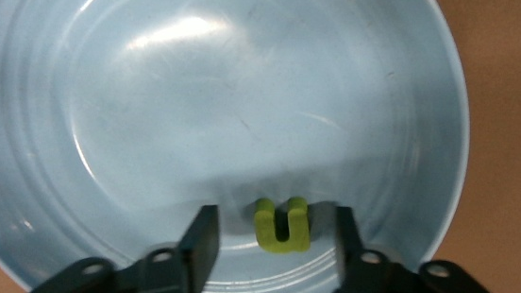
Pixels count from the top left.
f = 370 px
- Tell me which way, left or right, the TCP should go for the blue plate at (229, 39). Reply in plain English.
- With respect to the fingers, the blue plate at (229, 39) is located on the left.
